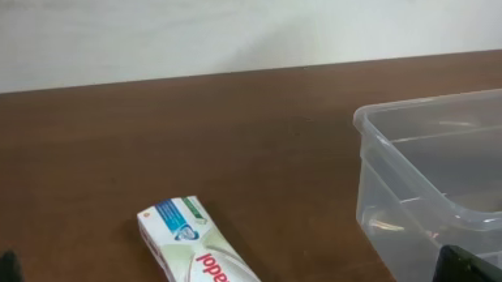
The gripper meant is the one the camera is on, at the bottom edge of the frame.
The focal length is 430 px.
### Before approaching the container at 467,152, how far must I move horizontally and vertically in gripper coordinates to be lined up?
203 mm right; 111 mm down.

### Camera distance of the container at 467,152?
361 mm.

